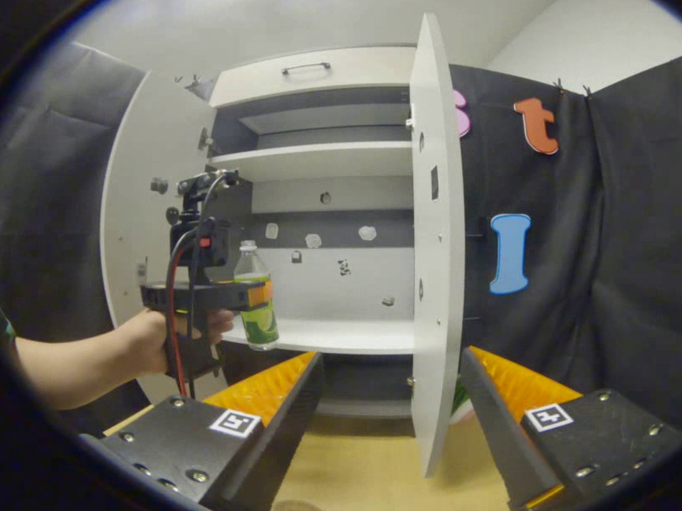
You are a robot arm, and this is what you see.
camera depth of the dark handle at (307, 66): 48 centimeters
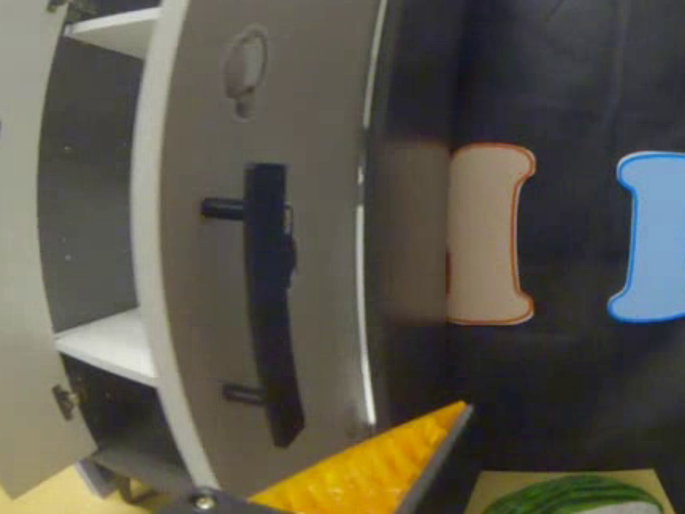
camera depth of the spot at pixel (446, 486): 12 centimeters
